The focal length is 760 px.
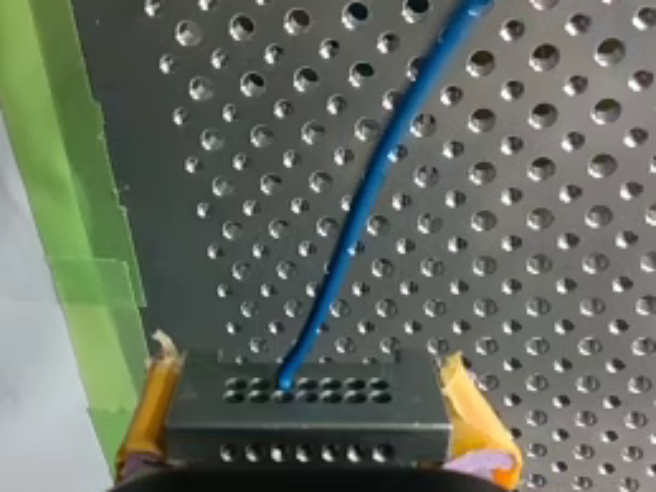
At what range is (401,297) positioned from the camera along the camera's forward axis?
1.042 feet

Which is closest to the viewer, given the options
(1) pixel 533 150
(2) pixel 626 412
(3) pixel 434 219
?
(1) pixel 533 150

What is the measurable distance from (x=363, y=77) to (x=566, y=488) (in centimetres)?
21.7

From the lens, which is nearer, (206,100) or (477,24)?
(477,24)

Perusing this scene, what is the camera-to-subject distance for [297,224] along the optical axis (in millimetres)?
307

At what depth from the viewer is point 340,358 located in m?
0.341

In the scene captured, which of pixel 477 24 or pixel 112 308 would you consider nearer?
pixel 477 24

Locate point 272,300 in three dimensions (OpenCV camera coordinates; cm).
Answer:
(-2.4, 2.4, 32.9)

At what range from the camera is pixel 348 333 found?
332 mm

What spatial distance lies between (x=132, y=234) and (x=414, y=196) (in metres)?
0.120

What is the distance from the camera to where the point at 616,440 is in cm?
34.0

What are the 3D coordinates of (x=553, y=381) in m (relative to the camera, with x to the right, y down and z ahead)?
(0.096, 0.058, 0.329)

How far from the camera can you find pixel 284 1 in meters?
0.262

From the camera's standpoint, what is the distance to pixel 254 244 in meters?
0.316

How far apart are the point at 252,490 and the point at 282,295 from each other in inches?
9.72

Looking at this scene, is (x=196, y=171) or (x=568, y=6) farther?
(x=196, y=171)

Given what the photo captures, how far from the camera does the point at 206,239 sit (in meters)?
0.318

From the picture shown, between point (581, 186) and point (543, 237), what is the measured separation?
2.4cm

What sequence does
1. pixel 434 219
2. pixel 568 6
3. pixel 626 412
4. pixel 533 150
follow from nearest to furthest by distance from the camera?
pixel 568 6 → pixel 533 150 → pixel 434 219 → pixel 626 412

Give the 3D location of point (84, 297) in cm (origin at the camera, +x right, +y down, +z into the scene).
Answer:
(-11.2, 2.4, 34.6)

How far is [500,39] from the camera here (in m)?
0.257

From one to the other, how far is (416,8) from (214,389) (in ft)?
0.595

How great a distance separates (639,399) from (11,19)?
291 millimetres
